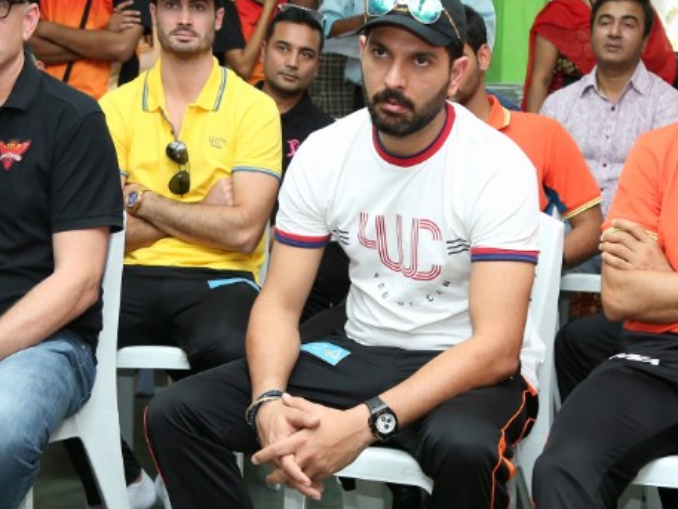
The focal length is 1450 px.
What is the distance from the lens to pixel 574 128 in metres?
3.88

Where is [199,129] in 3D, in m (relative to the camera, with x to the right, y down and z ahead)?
(-0.31, -0.28, 3.28)

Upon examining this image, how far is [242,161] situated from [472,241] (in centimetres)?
91

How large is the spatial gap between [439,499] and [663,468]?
36 cm

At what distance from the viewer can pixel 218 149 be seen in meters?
3.25

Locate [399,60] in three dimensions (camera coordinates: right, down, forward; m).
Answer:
(0.10, -0.32, 2.45)

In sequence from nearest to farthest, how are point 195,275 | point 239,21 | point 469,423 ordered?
1. point 469,423
2. point 195,275
3. point 239,21

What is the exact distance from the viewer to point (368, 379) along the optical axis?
2.49 metres

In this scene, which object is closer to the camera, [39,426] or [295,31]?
[39,426]

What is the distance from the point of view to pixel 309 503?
3502mm

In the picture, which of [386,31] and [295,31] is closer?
[386,31]

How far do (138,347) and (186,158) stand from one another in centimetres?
48

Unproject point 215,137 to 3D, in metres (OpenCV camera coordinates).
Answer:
(-0.27, -0.26, 3.26)

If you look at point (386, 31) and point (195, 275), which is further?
point (195, 275)

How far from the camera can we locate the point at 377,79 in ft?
8.11

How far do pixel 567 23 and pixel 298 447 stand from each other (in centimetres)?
282

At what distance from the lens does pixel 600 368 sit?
8.10 feet

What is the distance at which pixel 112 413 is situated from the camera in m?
2.80

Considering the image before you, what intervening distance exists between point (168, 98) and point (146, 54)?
11.7 ft

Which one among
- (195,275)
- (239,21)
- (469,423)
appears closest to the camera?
(469,423)

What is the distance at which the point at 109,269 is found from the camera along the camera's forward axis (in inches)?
111

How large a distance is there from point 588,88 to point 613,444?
6.06 ft

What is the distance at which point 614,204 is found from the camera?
2633 millimetres
